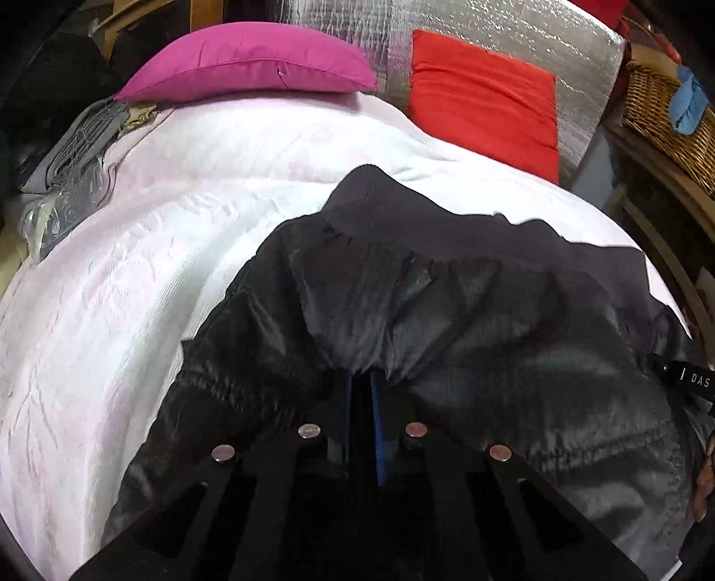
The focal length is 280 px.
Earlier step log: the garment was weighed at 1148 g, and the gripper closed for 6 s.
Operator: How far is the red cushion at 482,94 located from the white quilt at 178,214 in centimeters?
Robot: 64.8 cm or so.
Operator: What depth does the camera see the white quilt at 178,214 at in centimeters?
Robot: The white quilt at 178,214 sits about 22.9 cm away.
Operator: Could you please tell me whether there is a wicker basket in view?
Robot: Yes, there is a wicker basket in view.
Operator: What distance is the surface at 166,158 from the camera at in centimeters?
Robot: Roughly 29.3 cm.
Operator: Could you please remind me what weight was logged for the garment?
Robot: The garment's logged weight was 1148 g.
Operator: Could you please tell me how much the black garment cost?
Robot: I can't tell its price.
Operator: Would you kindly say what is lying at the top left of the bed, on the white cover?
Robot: It is a magenta cushion.
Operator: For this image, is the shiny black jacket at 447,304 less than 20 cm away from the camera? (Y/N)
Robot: Y.
